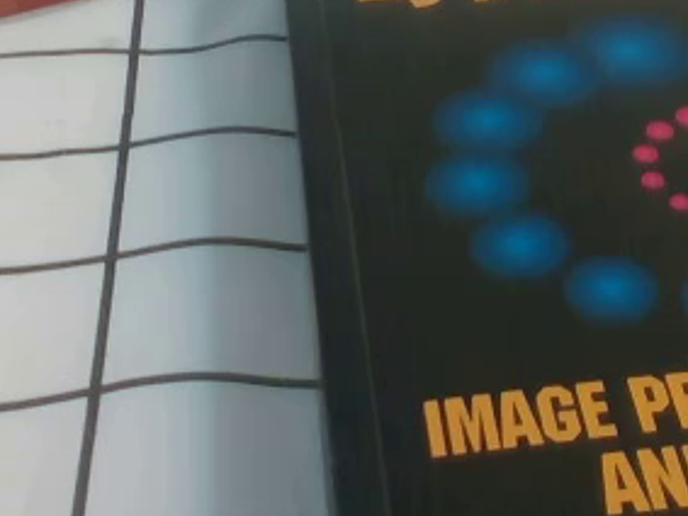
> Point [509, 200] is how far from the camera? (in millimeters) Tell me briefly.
Somewhere near 281 millimetres.
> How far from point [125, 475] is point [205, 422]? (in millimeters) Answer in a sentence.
The distance is about 18 millimetres.
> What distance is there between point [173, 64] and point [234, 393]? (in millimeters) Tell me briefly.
About 115 millimetres apart.
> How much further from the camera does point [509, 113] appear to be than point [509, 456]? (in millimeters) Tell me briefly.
Around 64 millimetres deeper.
